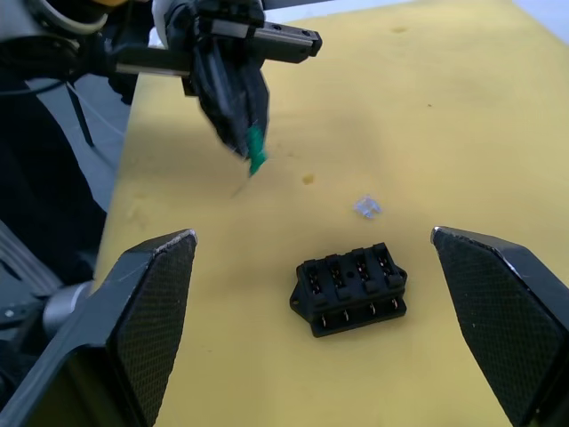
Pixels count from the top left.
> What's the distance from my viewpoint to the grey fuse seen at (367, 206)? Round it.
29 cm
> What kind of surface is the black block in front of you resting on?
A pale yellow tabletop
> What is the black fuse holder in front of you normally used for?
It holds fuses that protect electrical circuits.
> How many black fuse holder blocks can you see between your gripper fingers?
Just one
